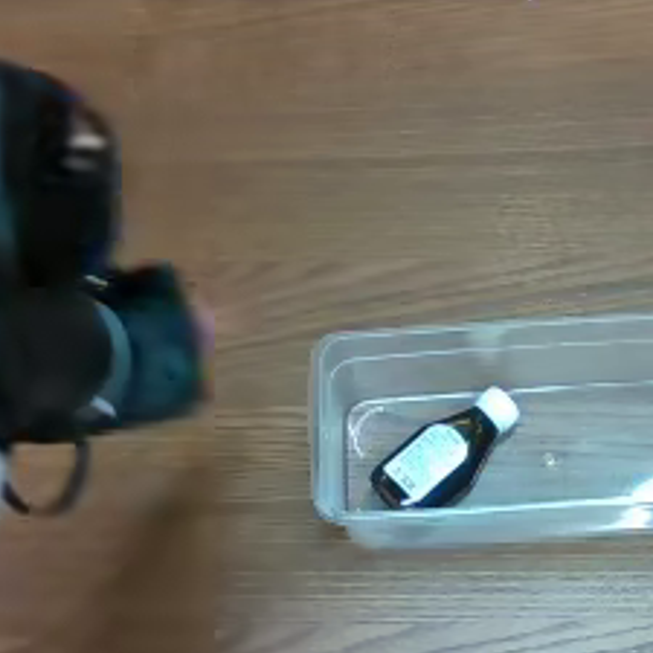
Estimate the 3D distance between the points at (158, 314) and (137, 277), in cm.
2.0
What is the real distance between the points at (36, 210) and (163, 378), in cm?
11.1
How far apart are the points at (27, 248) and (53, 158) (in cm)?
3.7
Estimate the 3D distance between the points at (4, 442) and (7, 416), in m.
0.012
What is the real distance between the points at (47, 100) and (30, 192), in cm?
3.8
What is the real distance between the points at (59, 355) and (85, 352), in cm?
2.4
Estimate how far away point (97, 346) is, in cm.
56.1
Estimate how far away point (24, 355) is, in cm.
45.8
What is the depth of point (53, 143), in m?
0.515
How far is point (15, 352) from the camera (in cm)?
45.0
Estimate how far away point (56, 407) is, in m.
0.560
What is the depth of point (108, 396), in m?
0.592
